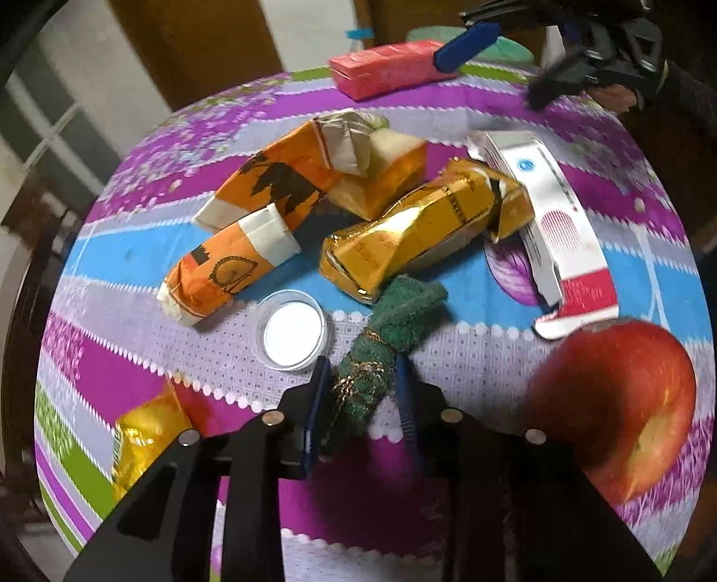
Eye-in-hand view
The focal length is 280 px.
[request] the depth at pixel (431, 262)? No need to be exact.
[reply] Approximately 0.12 meters.
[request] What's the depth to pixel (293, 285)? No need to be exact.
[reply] Approximately 0.15 meters.
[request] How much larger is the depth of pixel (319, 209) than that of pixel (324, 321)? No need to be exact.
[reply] Approximately 0.04 meters.
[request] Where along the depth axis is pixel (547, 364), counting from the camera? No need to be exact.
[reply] Approximately 0.09 meters.
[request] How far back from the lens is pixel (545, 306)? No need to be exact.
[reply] Approximately 0.12 meters.
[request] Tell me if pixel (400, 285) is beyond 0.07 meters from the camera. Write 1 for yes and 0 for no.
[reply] 1
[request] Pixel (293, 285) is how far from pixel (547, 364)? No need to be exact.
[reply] Approximately 0.13 meters.
